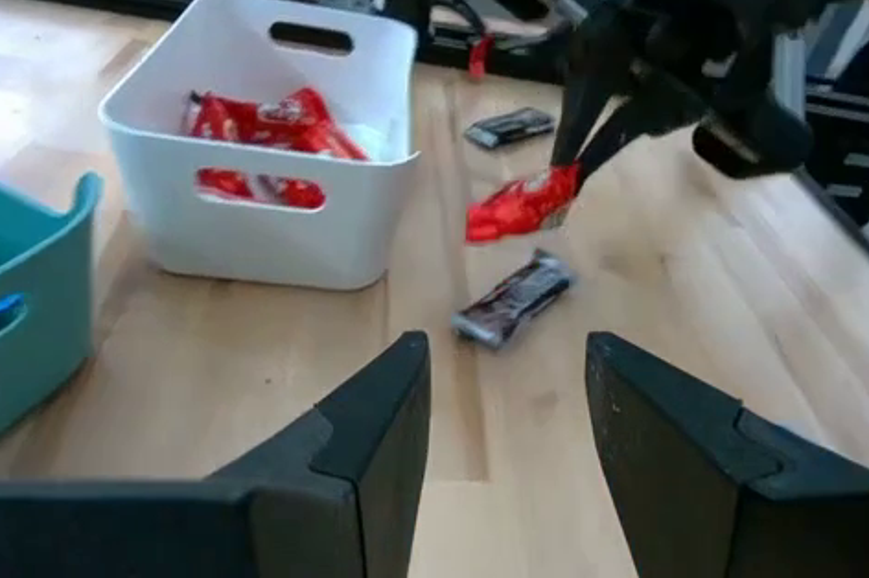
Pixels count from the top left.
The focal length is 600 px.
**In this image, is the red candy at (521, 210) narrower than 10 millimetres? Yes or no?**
no

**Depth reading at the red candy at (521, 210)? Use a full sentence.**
From the viewpoint of this photo, the red candy at (521, 210) is 254 millimetres away.

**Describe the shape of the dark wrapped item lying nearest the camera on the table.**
It is a flat, elongated rectangle, like a small bar.

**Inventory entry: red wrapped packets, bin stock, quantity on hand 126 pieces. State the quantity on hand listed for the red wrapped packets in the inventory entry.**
The inventory entry lists 126 pieces on hand.

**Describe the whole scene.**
A light wooden work surface holds a white bin with red packets inside and part of a teal bin at the left edge. Two dark wrapped bars lie on the table while a black gripper at the upper right holds a red packet. The dark jaws of another gripper reach in from the bottom of the view.

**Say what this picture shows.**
A black robotic gripper holds a red wrapped item above a wooden table, near a white bin containing more red packets.

